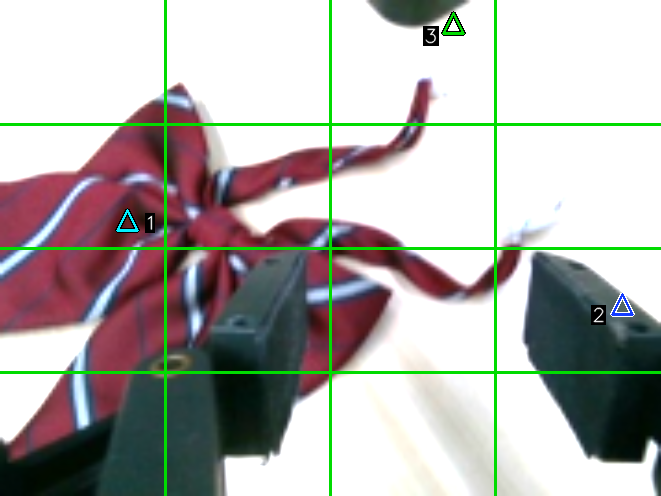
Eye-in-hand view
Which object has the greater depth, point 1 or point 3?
point 3
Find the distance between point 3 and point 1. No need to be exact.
159 millimetres
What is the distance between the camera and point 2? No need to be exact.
71 millimetres
